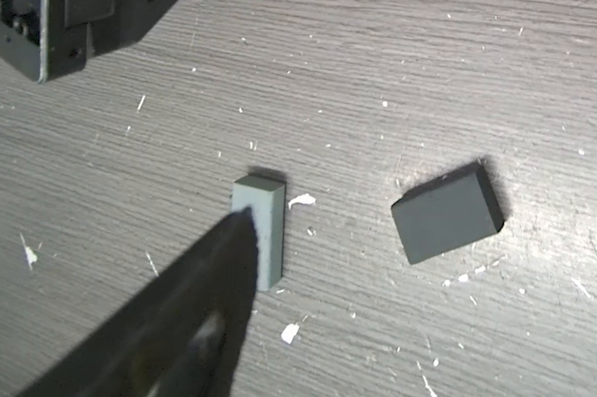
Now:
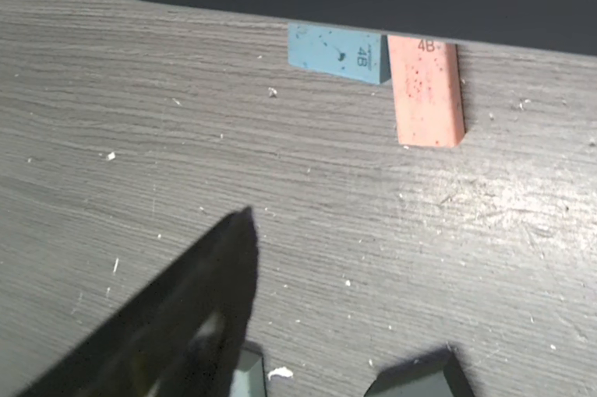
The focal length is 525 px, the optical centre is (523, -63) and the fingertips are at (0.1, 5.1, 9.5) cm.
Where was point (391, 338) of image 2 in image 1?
[421, 156]
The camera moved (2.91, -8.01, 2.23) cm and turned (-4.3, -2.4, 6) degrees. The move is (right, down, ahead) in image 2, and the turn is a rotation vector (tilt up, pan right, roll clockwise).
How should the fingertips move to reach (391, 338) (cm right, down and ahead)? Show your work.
Match in image 1: (421, 156)
Lens distortion: small
Without the rotation = (421, 156) rotated by (4.3, 2.4, -6) degrees = (467, 118)
Parallax in y = 118 - 338 = -220 px
Pixels from centre = 118 - (-63) = 181 px
Depth = (focal length * move down - pixels from centre * move ahead) / parallax = (525 * (-8.01) - 181 * 2.23) / (-220) = (-4205.25 - 403.63) / (-220) = -4608.88 / (-220) = 20.9 cm
Right of the camera ~ -5.3 cm
Down from the camera ~ 14.9 cm
Offset = (right, down, depth) - fingertips = (-5.3, 14.9, 20.9) - (0.1, 5.1, 9.5) = (-5.4, 9.8, 11.4) cm
Between the fingers? no
